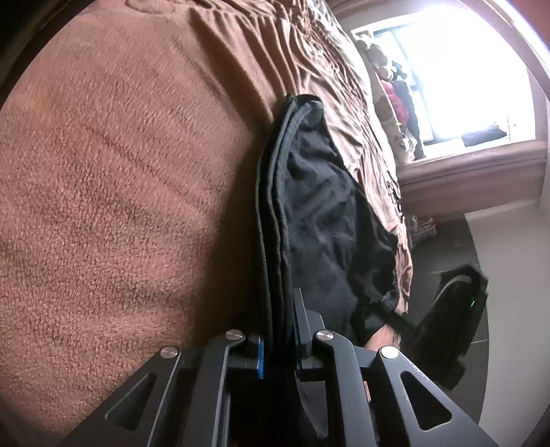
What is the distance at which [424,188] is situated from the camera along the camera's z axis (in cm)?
152.0

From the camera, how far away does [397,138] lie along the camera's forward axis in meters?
1.38

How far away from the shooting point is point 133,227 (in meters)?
0.07

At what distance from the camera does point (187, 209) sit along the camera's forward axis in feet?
0.32

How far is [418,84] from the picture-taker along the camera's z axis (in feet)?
4.80

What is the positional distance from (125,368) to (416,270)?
2171 millimetres

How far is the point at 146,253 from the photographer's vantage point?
0.08 m

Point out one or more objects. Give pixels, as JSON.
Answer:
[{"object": "bright window", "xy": [464, 86]}, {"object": "pants", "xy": [320, 206]}]

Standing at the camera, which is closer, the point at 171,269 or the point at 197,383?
the point at 197,383

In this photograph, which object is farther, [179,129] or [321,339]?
[179,129]

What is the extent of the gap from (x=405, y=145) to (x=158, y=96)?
186.3cm

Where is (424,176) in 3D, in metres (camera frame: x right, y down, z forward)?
(1.256, -0.535, 1.413)

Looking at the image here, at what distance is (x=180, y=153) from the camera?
9.8 cm

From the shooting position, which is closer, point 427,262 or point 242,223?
point 242,223

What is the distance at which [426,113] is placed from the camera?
1705 millimetres

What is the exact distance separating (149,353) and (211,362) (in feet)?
0.10

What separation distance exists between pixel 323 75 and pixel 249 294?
473 millimetres

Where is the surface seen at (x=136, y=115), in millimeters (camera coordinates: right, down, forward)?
(-71, -63, 76)
